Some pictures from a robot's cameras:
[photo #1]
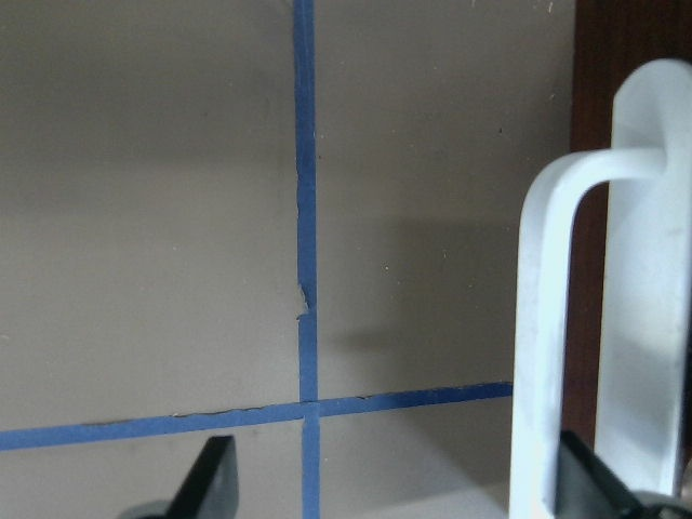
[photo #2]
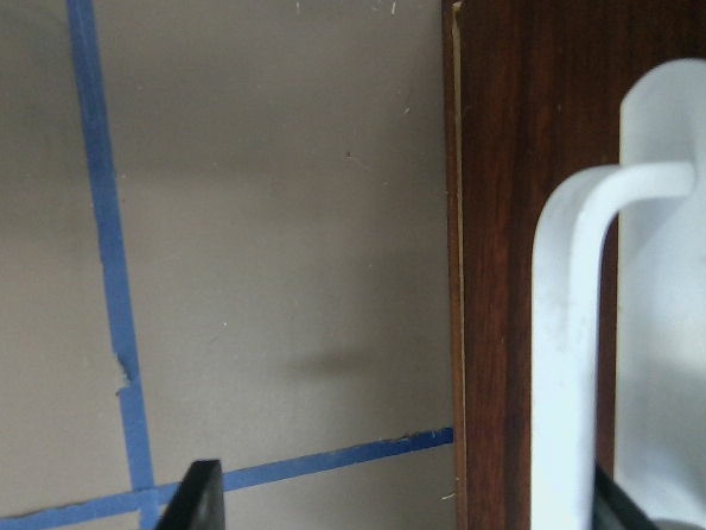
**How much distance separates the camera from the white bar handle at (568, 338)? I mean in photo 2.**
5.1 inches

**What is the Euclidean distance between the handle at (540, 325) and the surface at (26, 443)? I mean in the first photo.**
9.7 inches

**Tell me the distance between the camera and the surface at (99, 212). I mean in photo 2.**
9.1 inches

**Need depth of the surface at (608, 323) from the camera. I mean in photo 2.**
6.7 inches

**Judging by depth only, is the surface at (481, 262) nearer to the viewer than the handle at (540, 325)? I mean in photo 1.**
no

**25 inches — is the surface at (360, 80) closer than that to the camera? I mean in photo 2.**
yes

